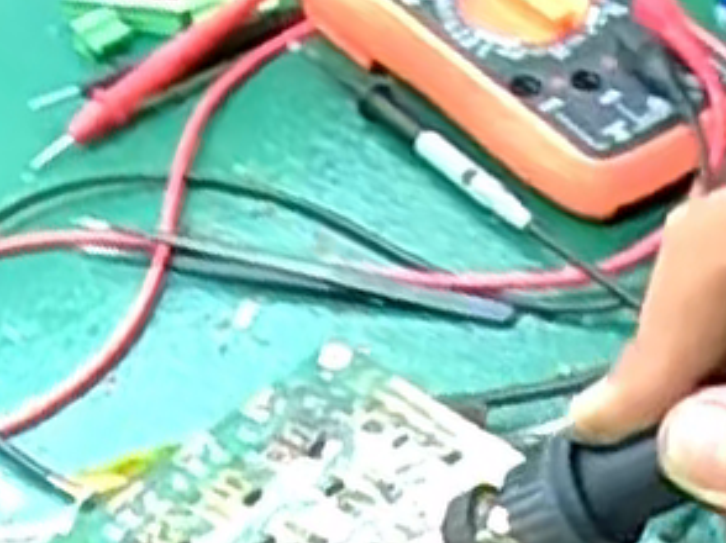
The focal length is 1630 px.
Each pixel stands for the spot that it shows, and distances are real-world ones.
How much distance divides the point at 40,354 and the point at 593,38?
0.633 ft

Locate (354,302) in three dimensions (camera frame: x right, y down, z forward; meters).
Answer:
(-0.002, 0.009, 0.476)

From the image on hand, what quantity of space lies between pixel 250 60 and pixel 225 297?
12.9 cm

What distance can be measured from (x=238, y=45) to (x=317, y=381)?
24.7 cm

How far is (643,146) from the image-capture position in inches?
18.75

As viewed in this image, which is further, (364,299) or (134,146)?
(134,146)

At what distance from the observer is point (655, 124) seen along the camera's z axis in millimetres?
482

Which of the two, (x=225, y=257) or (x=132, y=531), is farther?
(x=225, y=257)

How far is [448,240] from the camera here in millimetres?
498

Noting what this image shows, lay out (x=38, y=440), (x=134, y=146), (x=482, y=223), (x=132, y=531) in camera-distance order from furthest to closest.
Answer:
(x=134, y=146) > (x=482, y=223) > (x=38, y=440) > (x=132, y=531)

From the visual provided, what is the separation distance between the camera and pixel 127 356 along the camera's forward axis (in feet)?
1.55

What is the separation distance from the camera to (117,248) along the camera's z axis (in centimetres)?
50.4

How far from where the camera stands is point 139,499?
36.7cm

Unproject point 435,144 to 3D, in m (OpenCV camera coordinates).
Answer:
(0.023, -0.041, 0.521)

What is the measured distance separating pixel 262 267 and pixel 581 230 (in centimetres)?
9.7

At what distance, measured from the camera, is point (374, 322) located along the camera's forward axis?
1.543 feet

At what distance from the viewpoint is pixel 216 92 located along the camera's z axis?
0.57 meters

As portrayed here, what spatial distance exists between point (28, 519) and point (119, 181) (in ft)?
0.48

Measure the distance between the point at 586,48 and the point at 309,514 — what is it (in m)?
0.21

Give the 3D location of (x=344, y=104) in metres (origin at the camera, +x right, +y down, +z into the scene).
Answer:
(-0.006, -0.057, 0.556)

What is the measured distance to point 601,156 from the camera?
1.581ft

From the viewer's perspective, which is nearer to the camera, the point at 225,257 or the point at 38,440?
the point at 38,440

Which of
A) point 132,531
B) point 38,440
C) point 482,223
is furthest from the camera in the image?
point 482,223
